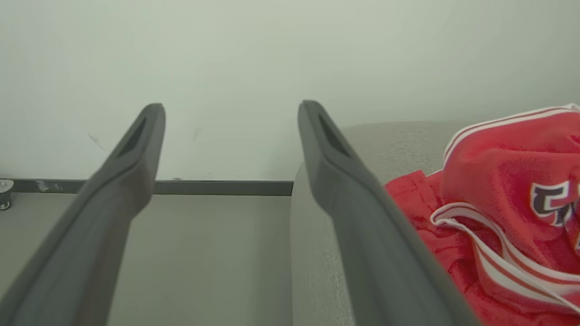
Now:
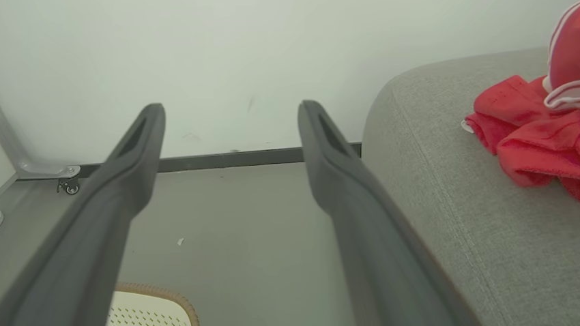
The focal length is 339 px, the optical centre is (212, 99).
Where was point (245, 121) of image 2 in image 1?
[189, 151]
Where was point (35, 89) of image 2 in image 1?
out of view
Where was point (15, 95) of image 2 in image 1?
out of view
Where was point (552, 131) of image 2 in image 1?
[433, 249]
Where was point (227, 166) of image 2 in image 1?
[169, 193]
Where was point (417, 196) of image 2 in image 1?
[321, 274]
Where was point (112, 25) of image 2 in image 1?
[57, 42]
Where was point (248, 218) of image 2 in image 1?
[181, 252]
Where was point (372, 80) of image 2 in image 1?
hidden
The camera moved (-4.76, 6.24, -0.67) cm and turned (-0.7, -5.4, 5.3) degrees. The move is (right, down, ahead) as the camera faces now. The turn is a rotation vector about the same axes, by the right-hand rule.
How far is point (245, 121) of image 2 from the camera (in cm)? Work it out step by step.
Match in image 1: (189, 151)
Lens distortion: small
With the camera's turn undone = (189, 151) rotated by (0.7, 5.4, -5.3) degrees = (226, 147)
Parallax in y = 147 - 121 = 26 px
Pixels from centre = 147 - 99 = 48 px
Depth = (focal length × move down - pixels from centre × move ahead) / parallax = (339 × 6.24 - 48 × (-0.67)) / 26 = (2115.36 - (-32.16)) / 26 = 2147.52 / 26 = 82.6 cm
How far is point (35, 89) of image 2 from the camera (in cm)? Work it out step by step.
Match in image 1: out of view, so can't triangulate
Depth ≈ 89.3 cm
